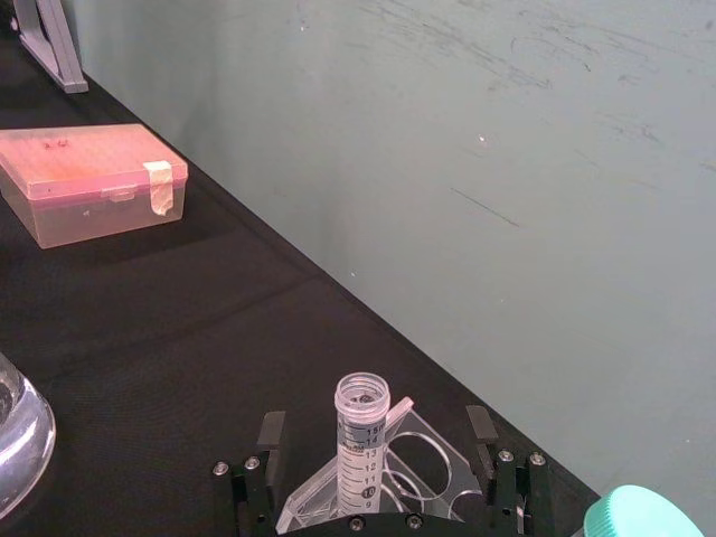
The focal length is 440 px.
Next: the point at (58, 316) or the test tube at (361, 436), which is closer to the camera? The test tube at (361, 436)
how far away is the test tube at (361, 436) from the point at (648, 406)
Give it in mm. 624 mm
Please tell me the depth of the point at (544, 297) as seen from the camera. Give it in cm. 65.1 cm
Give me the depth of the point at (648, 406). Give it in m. 0.603 m
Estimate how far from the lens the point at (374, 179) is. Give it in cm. 78.8 cm
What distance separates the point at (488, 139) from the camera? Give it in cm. 63.1 cm
